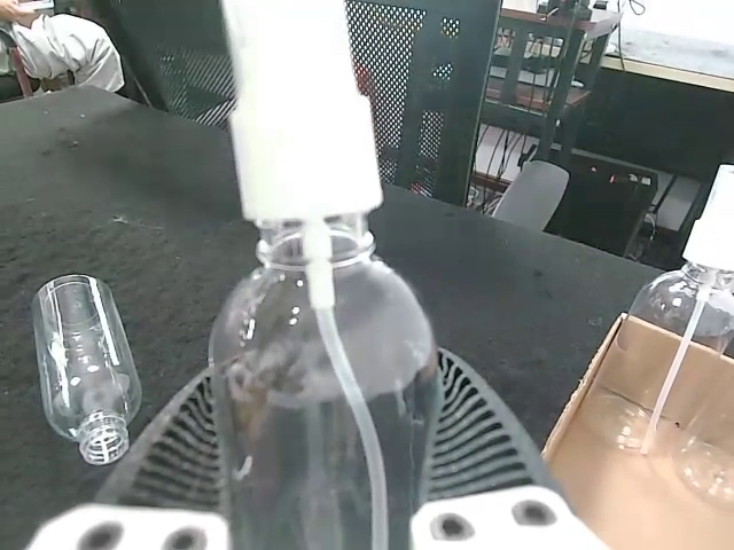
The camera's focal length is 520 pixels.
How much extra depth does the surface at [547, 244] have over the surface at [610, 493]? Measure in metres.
around 0.176 meters
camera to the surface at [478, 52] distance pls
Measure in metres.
around 0.488 meters
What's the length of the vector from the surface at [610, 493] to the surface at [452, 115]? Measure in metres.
around 0.384 meters
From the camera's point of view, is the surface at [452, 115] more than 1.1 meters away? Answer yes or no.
no
